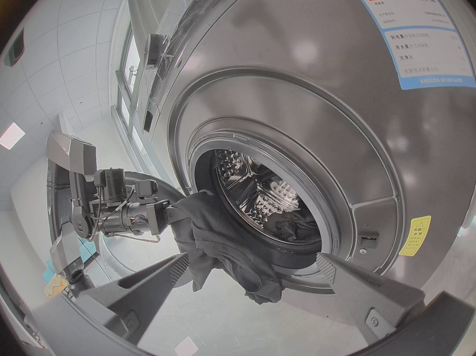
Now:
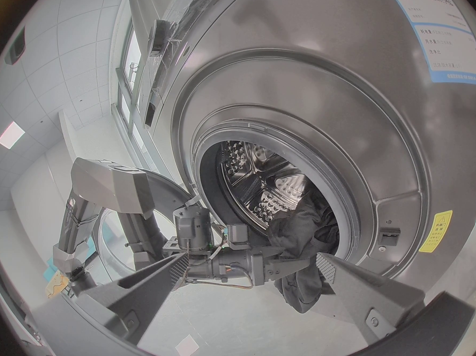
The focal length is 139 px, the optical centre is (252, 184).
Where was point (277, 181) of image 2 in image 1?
[272, 183]
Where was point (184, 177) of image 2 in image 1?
[180, 180]
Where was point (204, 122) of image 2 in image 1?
[197, 131]
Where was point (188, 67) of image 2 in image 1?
[181, 80]
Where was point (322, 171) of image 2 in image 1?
[300, 178]
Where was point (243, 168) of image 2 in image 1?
[239, 171]
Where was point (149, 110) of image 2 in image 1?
[147, 117]
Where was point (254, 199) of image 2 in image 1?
[250, 201]
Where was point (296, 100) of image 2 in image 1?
[274, 114]
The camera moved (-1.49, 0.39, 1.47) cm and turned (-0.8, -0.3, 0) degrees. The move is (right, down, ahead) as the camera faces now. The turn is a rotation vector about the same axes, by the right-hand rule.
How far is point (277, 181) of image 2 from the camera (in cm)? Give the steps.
Same point in image 1: (272, 183)
Lens distortion: small
Without the rotation = (272, 183) rotated by (0.8, 0.3, 0) degrees = (273, 181)
Disparity in x = 273 − 277 = -4 px, too small to triangulate
Depth by eye ≈ 57.0 cm
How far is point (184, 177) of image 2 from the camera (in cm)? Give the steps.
Same point in image 1: (180, 180)
Lens distortion: too large to triangulate
Depth by eye ≈ 34.3 cm
